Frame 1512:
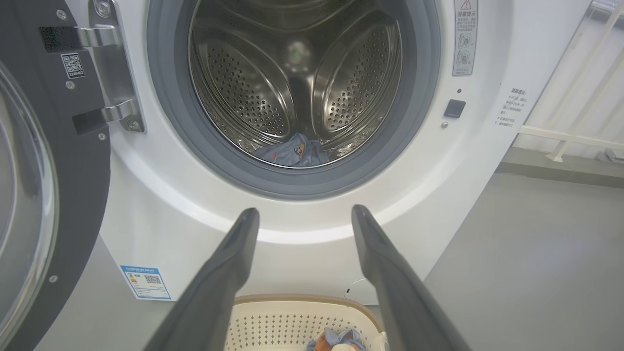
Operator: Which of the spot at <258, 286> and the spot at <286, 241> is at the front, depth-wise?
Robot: the spot at <286, 241>
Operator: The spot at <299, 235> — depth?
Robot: around 16 inches
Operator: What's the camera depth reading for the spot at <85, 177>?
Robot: around 9 inches
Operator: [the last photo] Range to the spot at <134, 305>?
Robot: around 19 inches
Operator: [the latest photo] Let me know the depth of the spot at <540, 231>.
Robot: around 35 inches
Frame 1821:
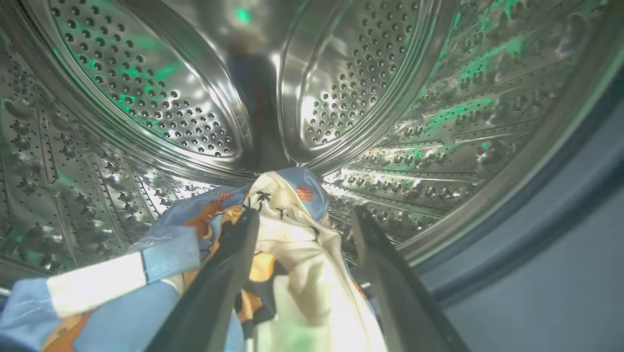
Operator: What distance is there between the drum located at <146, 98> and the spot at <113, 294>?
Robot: around 12 inches
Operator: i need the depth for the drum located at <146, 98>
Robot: around 13 inches
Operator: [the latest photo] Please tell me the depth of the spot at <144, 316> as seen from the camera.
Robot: around 4 inches
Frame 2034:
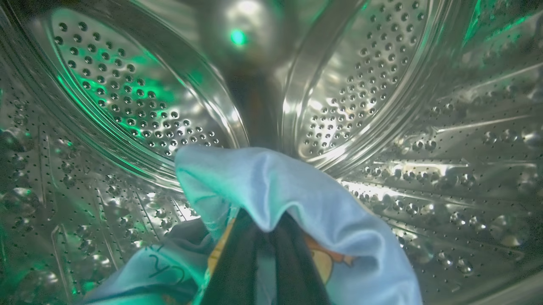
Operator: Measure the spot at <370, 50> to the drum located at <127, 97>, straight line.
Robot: around 13 inches
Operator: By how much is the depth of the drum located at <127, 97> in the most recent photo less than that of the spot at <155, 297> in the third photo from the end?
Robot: 8 inches
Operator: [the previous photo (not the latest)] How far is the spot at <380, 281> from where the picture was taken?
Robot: around 3 inches
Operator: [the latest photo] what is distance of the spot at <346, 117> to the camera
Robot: around 13 inches
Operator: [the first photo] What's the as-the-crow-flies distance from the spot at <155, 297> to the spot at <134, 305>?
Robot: around 2 inches
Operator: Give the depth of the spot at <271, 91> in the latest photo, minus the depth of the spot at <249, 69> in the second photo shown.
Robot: -2 inches
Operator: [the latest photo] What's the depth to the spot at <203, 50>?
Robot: around 9 inches
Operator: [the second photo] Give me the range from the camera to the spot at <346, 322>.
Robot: around 5 inches
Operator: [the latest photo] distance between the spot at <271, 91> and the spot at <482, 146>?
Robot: around 10 inches
